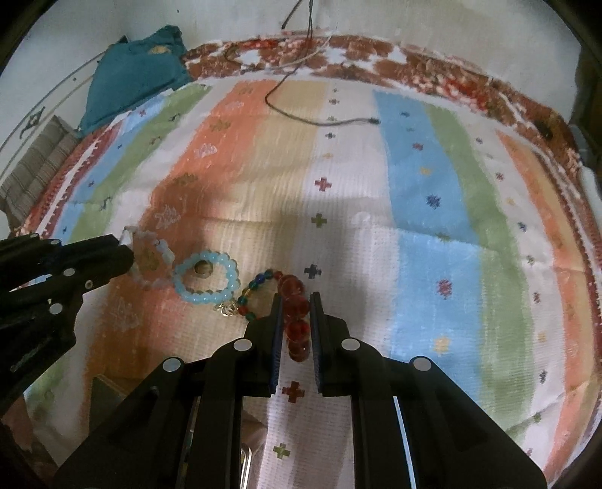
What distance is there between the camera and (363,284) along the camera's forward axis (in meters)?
0.21

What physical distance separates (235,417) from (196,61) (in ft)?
2.95

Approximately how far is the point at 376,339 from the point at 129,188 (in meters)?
0.39

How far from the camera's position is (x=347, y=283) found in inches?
8.30

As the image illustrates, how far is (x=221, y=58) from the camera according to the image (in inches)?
21.33

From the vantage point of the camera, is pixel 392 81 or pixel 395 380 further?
pixel 392 81

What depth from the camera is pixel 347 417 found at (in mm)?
149

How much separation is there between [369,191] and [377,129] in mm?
149

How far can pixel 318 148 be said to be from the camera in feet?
1.00

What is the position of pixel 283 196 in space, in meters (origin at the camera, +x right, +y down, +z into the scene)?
(-0.019, -0.057, 0.261)

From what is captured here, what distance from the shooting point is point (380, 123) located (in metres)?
0.34

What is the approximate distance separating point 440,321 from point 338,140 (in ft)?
0.90

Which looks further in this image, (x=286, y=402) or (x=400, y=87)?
(x=400, y=87)

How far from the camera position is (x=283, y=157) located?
298mm

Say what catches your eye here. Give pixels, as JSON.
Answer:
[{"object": "light blue bead bracelet", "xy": [207, 278]}, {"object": "red bead bracelet", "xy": [295, 312]}]

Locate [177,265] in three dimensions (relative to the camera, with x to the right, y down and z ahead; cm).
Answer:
(-13.3, 2.1, 22.5)

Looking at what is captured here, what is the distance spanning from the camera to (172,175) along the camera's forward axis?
29.0 cm

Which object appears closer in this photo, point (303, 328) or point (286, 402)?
point (303, 328)
